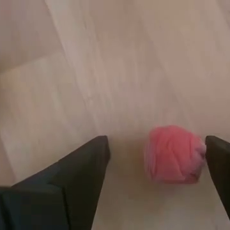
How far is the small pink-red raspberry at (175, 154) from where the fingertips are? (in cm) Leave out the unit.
1.6
